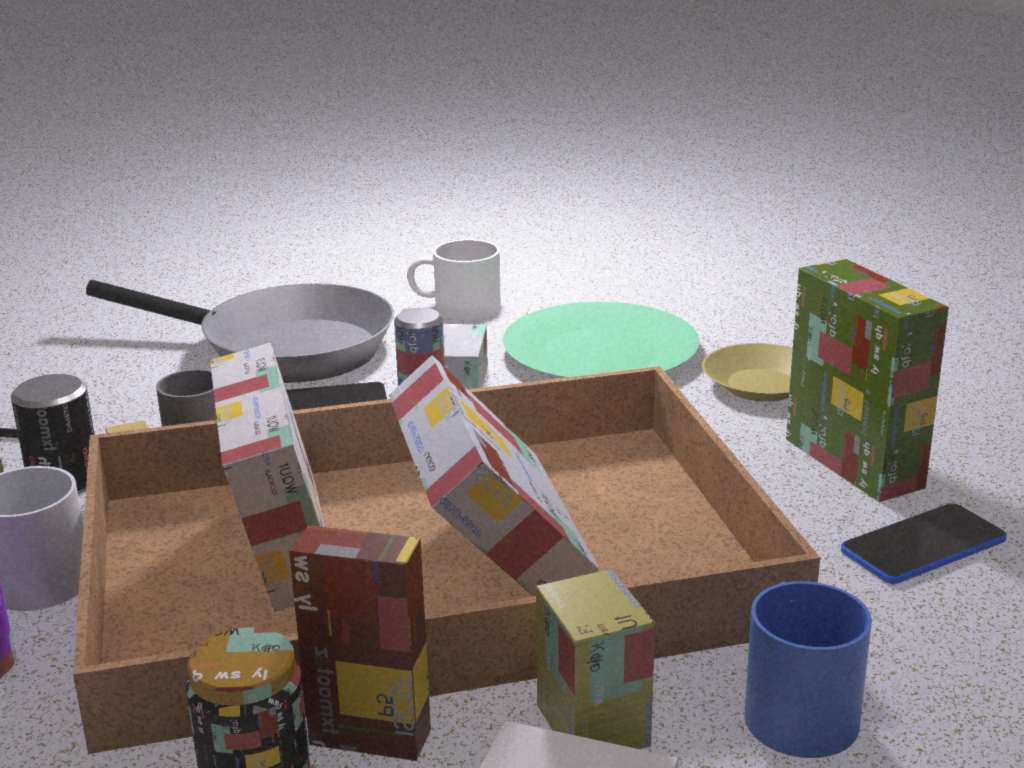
Measured in 3D, the distance from the box at (595, 660) to the plate at (599, 338) is 3ft.
The plate at (599, 338) appears at a camera distance of 6ft.
distance from the jar at (247, 702) to the phone at (922, 543) is roughly 2ft
Looking through the camera, the jar at (247, 702) is about 3ft away.
Comparing the surface at (979, 159) with the phone at (922, 543), the nearer to the camera is the phone at (922, 543).
In this image, the depth of the box at (595, 660) is roughly 3ft.
The surface at (125, 484) lies at roughly 5ft from the camera.
